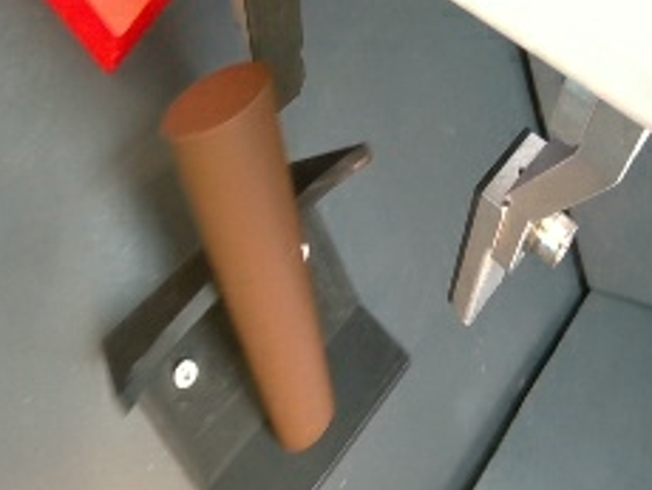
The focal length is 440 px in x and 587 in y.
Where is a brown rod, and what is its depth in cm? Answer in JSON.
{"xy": [225, 131], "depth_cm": 12.2}
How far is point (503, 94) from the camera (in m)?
0.34
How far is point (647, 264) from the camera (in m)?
0.38
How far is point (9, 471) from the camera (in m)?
0.19
